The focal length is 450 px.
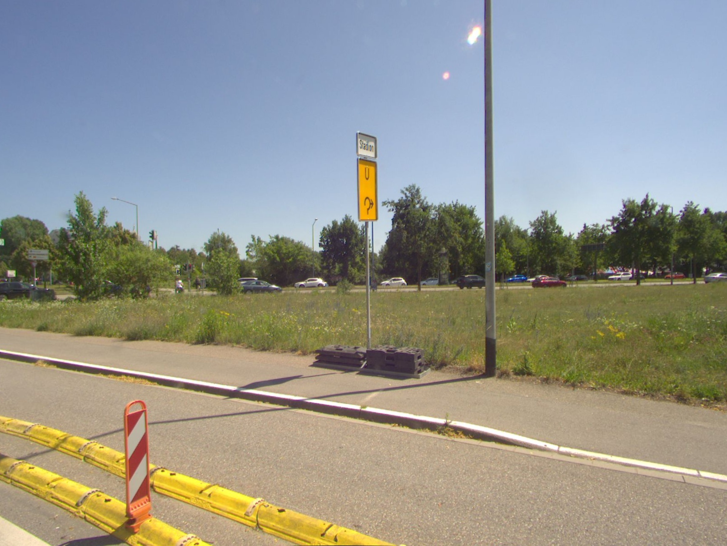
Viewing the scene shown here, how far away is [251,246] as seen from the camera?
6990 centimetres

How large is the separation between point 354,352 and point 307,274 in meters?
68.0

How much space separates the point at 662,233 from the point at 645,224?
2.33 meters

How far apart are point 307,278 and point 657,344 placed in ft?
223

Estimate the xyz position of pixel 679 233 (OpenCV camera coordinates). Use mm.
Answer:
(42078, -5084, 61978)

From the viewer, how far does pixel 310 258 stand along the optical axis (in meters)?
74.2

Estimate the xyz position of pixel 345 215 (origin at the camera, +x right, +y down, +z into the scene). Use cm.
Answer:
(-293, -848, 6935)

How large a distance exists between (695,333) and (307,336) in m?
7.70

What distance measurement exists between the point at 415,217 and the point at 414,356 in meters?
39.9

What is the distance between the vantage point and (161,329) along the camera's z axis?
10.7 meters

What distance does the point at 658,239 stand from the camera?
175 ft

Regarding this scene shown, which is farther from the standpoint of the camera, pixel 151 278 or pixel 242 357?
pixel 151 278

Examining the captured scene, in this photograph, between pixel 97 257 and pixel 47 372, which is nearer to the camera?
pixel 47 372

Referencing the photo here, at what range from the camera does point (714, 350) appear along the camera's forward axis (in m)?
7.11

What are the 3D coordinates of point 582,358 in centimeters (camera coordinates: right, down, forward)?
(330, 124, 690)

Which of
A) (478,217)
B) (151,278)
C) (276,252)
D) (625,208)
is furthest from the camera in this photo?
(478,217)

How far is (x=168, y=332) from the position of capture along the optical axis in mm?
10583

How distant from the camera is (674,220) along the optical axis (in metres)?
54.9

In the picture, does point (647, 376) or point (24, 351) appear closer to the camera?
point (647, 376)

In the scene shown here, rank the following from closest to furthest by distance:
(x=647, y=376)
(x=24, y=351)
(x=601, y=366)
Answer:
1. (x=647, y=376)
2. (x=601, y=366)
3. (x=24, y=351)

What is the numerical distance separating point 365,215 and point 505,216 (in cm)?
7764

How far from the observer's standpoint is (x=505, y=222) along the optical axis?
80.3m

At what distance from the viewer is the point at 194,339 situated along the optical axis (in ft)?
32.6
